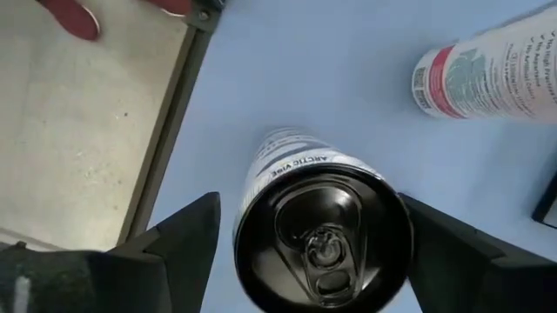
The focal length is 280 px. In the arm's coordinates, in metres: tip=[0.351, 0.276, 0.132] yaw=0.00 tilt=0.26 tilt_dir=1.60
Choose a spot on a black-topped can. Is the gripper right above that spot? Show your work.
Black-topped can: at (324, 234)
Where the gripper would land: (308, 205)
Error right in the picture ~ 0.002 m
Error up in the picture ~ 0.001 m
Picture right, in the arm's axes = (cos(yaw), sin(yaw)) = (cos(0.00), sin(0.00)) = (1.000, 0.000)
Picture up, in the arm's axes = (-sin(yaw), cos(yaw)) = (0.000, 1.000)
Move = error right * picture right + error up * picture up = 0.002 * (1.000, 0.000) + 0.001 * (0.000, 1.000) = (0.002, 0.001) m
Target = tip + move = (0.351, 0.276) + (0.002, 0.001) = (0.353, 0.277) m
Length of the move = sqrt(0.002**2 + 0.001**2) = 0.002 m
Lined up (within 0.02 m)? 0.002 < 0.02, so yes
